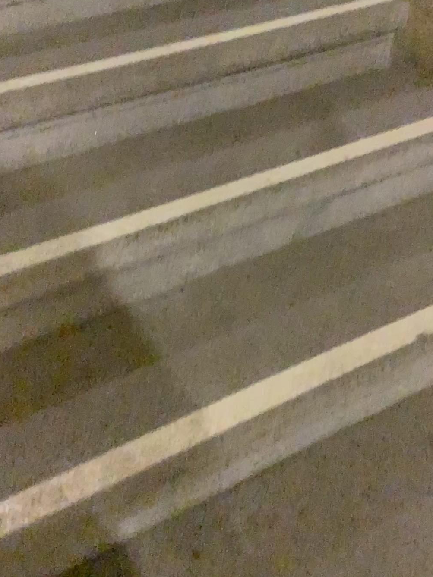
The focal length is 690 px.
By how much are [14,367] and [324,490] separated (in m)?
0.52

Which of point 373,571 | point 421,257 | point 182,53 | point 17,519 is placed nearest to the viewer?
point 17,519

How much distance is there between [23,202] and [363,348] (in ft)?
2.10

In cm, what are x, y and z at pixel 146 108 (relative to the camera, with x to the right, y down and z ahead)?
(-14, -36, 136)

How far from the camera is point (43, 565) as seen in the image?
917 millimetres

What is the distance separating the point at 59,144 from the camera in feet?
4.35

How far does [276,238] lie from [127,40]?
0.53m

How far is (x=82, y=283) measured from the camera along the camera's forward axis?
1107 millimetres

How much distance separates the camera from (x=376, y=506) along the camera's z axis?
1028 millimetres

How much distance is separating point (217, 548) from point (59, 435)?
0.28 meters

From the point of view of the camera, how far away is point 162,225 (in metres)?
1.12

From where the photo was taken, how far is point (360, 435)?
114 cm

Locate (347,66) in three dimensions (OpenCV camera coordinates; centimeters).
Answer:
(29, -49, 148)

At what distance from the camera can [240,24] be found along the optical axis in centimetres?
142

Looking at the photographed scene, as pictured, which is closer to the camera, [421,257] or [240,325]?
[240,325]

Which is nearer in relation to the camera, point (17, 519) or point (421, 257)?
point (17, 519)

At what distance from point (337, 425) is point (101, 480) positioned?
1.22 ft

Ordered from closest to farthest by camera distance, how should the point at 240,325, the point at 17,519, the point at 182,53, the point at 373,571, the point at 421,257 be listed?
1. the point at 17,519
2. the point at 373,571
3. the point at 240,325
4. the point at 421,257
5. the point at 182,53

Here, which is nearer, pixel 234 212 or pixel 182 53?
pixel 234 212

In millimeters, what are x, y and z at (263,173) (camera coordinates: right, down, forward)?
(83, -205, 1216)

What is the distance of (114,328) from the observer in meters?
1.16

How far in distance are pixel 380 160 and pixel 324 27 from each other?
1.21ft

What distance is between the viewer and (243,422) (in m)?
0.97
